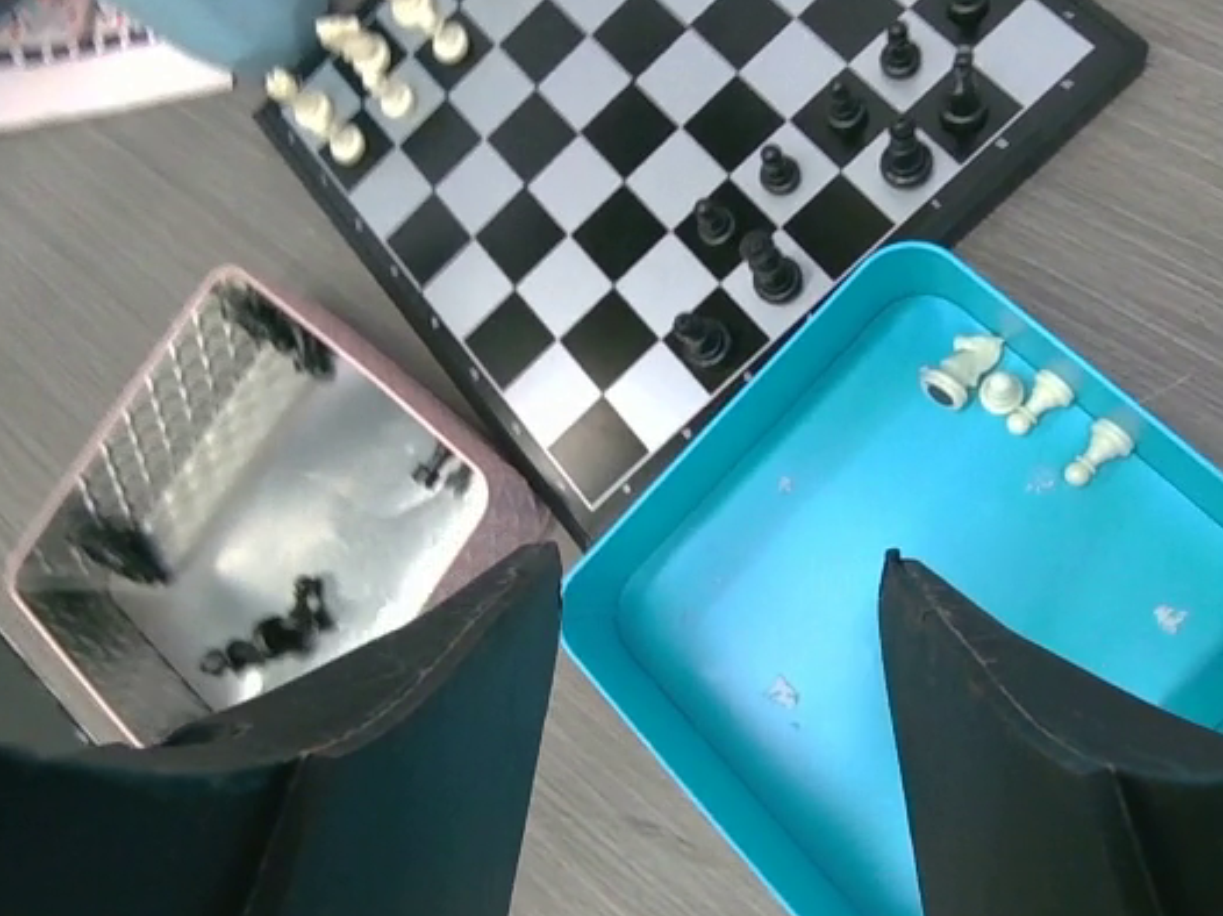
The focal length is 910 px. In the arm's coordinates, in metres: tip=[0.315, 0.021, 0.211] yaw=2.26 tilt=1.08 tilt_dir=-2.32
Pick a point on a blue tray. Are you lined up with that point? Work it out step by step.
Blue tray: pixel (721, 607)
Where the gripper would land, going straight down: (854, 610)
Gap right in the picture ≈ -0.050 m
Gap up in the picture ≈ 0.000 m
Picture right, in the arm's axes = (cos(yaw), sin(yaw)) = (cos(2.26), sin(2.26)) = (-0.636, 0.772)
Picture up, in the arm's axes = (-sin(yaw), cos(yaw)) = (-0.772, -0.636)
Move = gap right * picture right + gap up * picture up = -0.050 * (-0.636, 0.772) + 0.000 * (-0.772, -0.636) = (0.032, -0.039) m
Target = tip + move = (0.315, 0.021) + (0.032, -0.039) = (0.347, -0.018) m
Length of the move = sqrt(0.032^2 + (-0.039)^2) = 0.050 m
Lined up (within 0.02 m)? 0.050 >= 0.02, so no
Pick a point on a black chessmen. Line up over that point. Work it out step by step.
Black chessmen: pixel (773, 270)
Where the gripper would land, going straight down: (854, 610)
Gap right in the picture ≈ -0.021 m
Gap up in the picture ≈ 0.117 m
Picture right, in the arm's axes = (cos(yaw), sin(yaw)) = (cos(2.26), sin(2.26)) = (-0.636, 0.772)
Picture up, in the arm's axes = (-sin(yaw), cos(yaw)) = (-0.772, -0.636)
Move = gap right * picture right + gap up * picture up = -0.021 * (-0.636, 0.772) + 0.117 * (-0.772, -0.636) = (-0.077, -0.091) m
Target = tip + move = (0.315, 0.021) + (-0.077, -0.091) = (0.238, -0.070) m
Length of the move = sqrt((-0.077)^2 + (-0.091)^2) = 0.119 m
Lined up before moving (within 0.02 m)? 0.119 >= 0.02, so no
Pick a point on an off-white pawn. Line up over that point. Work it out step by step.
Off-white pawn: pixel (1110, 445)
Where the gripper would land, going straight down: (854, 610)
Gap right in the picture ≈ 0.091 m
Gap up in the picture ≈ 0.055 m
Picture right, in the arm's axes = (cos(yaw), sin(yaw)) = (cos(2.26), sin(2.26)) = (-0.636, 0.772)
Picture up, in the arm's axes = (-sin(yaw), cos(yaw)) = (-0.772, -0.636)
Move = gap right * picture right + gap up * picture up = 0.091 * (-0.636, 0.772) + 0.055 * (-0.772, -0.636) = (-0.100, 0.035) m
Target = tip + move = (0.315, 0.021) + (-0.100, 0.035) = (0.215, 0.056) m
Length of the move = sqrt((-0.100)^2 + 0.035^2) = 0.106 m
Lined up before moving (within 0.02 m)? 0.106 >= 0.02, so no
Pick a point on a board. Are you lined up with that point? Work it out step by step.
Board: pixel (654, 43)
Where the gripper would land, going straight down: (854, 610)
Gap right in the picture ≈ -0.077 m
Gap up in the picture ≈ 0.233 m
Picture right, in the arm's axes = (cos(yaw), sin(yaw)) = (cos(2.26), sin(2.26)) = (-0.636, 0.772)
Picture up, in the arm's axes = (-sin(yaw), cos(yaw)) = (-0.772, -0.636)
Move = gap right * picture right + gap up * picture up = -0.077 * (-0.636, 0.772) + 0.233 * (-0.772, -0.636) = (-0.131, -0.208) m
Target = tip + move = (0.315, 0.021) + (-0.131, -0.208) = (0.184, -0.187) m
Length of the move = sqrt((-0.131)^2 + (-0.208)^2) = 0.246 m
Lined up (within 0.02 m)? 0.246 >= 0.02, so no
